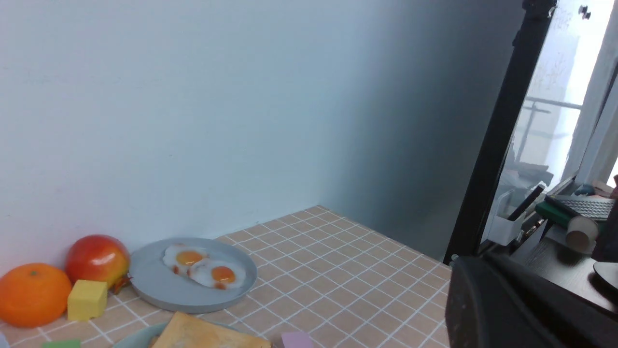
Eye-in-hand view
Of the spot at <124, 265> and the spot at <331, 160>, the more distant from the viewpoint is the spot at <331, 160>.
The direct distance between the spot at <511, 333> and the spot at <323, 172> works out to 0.950 m.
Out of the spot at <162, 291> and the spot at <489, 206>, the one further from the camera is the spot at <489, 206>.
